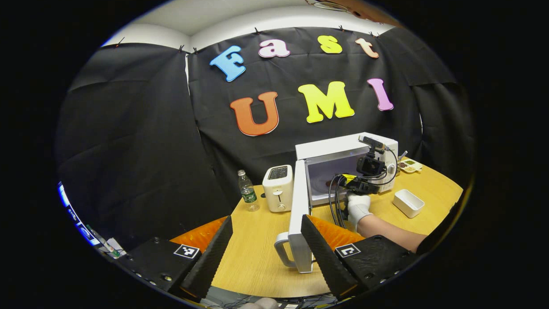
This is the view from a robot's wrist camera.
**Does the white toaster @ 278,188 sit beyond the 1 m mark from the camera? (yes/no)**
no

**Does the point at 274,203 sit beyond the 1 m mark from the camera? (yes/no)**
no

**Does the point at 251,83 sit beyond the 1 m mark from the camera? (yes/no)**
no

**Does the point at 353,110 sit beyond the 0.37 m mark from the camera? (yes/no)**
yes

